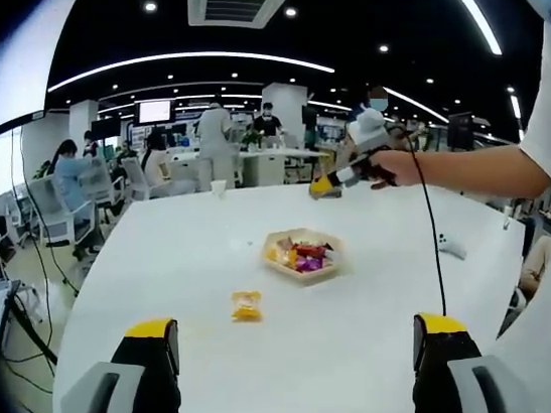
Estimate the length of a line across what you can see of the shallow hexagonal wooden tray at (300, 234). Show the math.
Real size ~ 20.2 cm
Edges: (264, 243), (341, 265)
Size in the image = sqrt((341 - 264)**2 + (265 - 243)**2) = 80 px
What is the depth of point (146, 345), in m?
0.07
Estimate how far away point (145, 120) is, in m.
2.04
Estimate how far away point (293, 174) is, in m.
4.55
